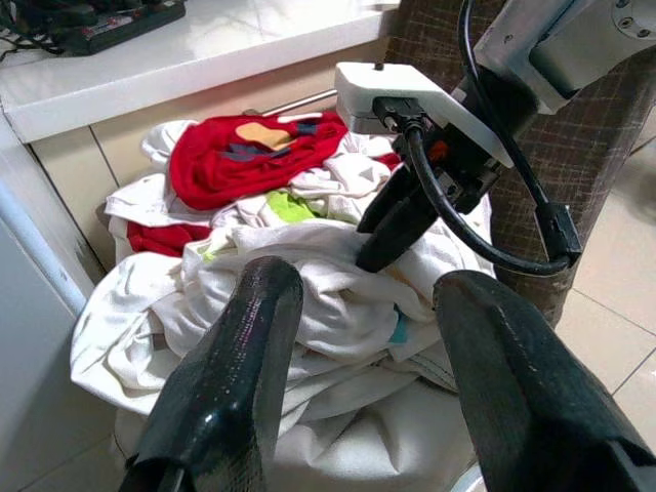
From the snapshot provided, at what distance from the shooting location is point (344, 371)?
0.288m

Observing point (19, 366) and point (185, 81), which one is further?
point (185, 81)

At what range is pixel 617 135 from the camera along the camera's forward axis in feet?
1.207

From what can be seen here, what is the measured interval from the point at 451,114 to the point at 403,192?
68 mm

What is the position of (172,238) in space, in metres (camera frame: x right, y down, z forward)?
(-0.146, -0.009, 0.378)

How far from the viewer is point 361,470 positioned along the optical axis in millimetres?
294

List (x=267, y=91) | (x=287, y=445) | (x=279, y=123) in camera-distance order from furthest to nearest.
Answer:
1. (x=267, y=91)
2. (x=279, y=123)
3. (x=287, y=445)

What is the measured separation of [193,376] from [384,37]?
700 millimetres

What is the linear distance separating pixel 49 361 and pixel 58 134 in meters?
0.263

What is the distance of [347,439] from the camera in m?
0.296

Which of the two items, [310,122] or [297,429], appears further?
[310,122]

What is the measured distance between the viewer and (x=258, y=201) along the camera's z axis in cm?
39.3

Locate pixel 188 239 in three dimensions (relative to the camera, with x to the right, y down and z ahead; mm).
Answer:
(-132, -8, 380)

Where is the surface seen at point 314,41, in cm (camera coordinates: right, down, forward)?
(-2.6, -29.6, 59.1)

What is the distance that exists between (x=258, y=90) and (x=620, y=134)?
44.0 centimetres

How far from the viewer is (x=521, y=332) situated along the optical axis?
2.71 inches

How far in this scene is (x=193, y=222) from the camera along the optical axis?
39.3 cm

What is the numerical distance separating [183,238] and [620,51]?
0.339 metres

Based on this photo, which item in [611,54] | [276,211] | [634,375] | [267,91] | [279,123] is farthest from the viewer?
[634,375]

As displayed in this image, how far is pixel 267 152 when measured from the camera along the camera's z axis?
1.461ft

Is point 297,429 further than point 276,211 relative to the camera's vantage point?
No

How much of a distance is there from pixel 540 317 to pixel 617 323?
107.5 centimetres

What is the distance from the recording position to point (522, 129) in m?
0.223
